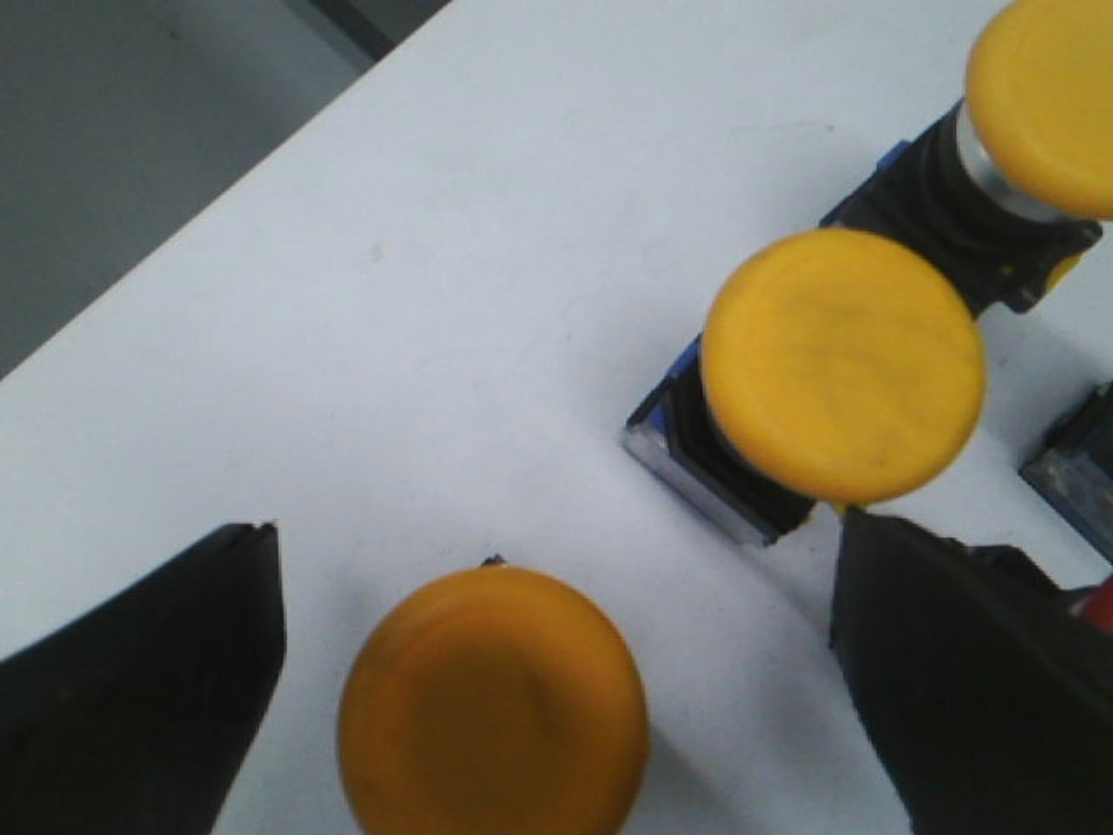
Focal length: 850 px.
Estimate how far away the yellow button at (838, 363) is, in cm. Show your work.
Real span ≈ 3.8 cm
Edge pixels: (715, 302), (972, 430)
Apparent span = √((972 - 715)² + (430 - 302)²) = 287 px
Distance from the camera = focal length · real span / apparent span = 850 · 3.8 / 287 = 11.3 cm
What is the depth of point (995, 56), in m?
0.127
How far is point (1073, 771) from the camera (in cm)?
6.8
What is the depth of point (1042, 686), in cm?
7.2
